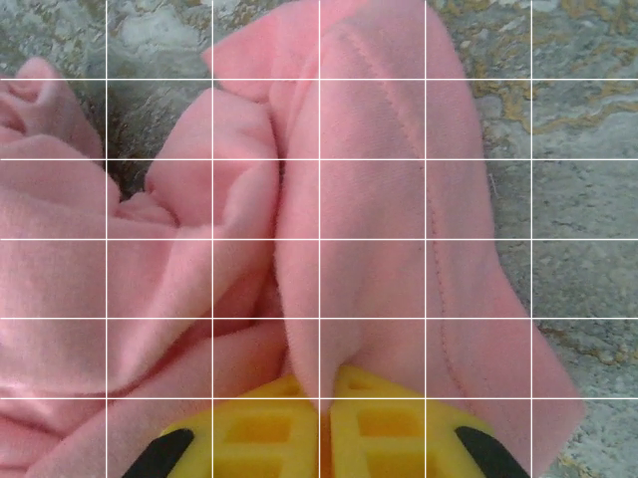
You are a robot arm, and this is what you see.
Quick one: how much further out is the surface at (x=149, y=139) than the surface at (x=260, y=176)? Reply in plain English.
The difference in camera distance, the surface at (x=149, y=139) minus the surface at (x=260, y=176), is 0.060 m.
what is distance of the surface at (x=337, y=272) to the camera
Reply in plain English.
Relative to the camera, the surface at (x=337, y=272) sits at a depth of 0.076 m.
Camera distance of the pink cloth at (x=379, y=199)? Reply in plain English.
The pink cloth at (x=379, y=199) lies at roughly 0.078 m from the camera.
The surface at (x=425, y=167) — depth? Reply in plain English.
The estimated depth of the surface at (x=425, y=167) from the camera is 0.080 m.
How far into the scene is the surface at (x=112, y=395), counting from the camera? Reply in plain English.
From the lens, the surface at (x=112, y=395) is about 0.084 m away.
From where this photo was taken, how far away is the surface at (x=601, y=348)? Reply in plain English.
Along the camera's viewing axis, the surface at (x=601, y=348) is 0.093 m out.
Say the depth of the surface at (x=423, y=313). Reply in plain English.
The picture puts the surface at (x=423, y=313) at a depth of 0.085 m.
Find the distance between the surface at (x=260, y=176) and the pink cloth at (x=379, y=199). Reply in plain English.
Between the surface at (x=260, y=176) and the pink cloth at (x=379, y=199), the distance is 0.028 m.
